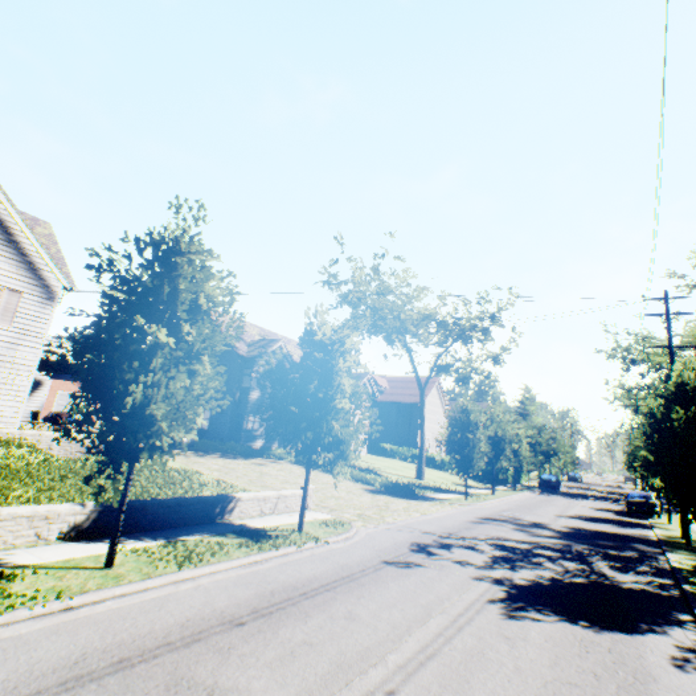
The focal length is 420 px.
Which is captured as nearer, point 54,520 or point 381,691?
point 381,691

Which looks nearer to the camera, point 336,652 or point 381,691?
point 381,691

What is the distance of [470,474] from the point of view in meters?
50.5

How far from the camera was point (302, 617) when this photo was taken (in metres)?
7.60

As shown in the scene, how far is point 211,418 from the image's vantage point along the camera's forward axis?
3411 centimetres

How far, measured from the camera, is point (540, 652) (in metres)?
7.15

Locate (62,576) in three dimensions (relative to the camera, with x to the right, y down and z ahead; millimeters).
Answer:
(-5087, 4061, 8004)

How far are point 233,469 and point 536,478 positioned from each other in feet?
193

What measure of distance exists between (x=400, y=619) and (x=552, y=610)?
3.69m

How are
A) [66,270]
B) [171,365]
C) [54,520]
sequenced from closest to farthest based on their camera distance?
[171,365]
[54,520]
[66,270]

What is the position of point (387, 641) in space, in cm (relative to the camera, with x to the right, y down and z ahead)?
(63, 463, 703)

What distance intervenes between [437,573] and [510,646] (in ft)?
12.6

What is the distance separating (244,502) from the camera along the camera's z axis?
1480 cm

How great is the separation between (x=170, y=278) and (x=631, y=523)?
29.3 metres

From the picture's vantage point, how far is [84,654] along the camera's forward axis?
5811 mm

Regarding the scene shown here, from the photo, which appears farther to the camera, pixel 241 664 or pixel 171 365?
pixel 171 365

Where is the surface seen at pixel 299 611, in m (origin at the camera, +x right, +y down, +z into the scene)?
(-0.84, 4.63, 7.81)

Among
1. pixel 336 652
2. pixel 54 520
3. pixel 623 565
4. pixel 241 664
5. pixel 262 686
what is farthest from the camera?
pixel 623 565

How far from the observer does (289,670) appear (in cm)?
591

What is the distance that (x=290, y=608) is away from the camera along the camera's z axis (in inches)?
313

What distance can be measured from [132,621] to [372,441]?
52.2 meters

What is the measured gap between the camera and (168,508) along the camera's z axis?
12.4m

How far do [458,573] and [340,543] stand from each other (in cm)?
361
